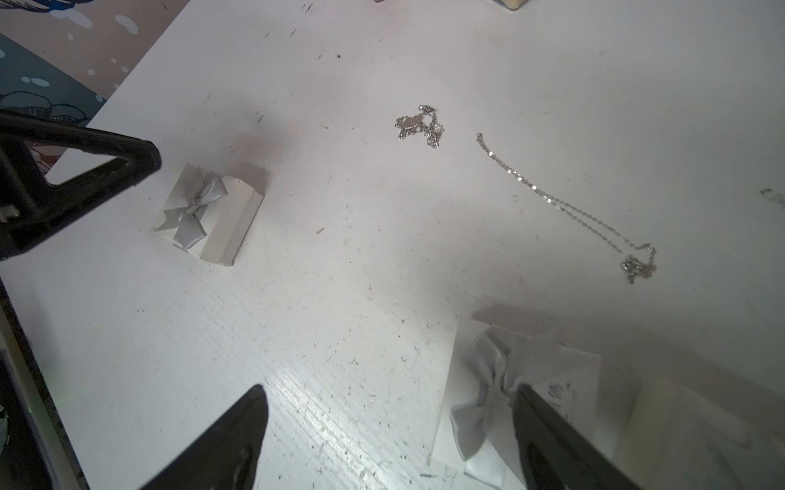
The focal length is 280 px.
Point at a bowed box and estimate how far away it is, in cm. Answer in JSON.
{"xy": [238, 203], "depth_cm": 26.5}
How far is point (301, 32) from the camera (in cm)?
33.6
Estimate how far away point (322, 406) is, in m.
0.207
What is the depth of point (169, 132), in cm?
34.8
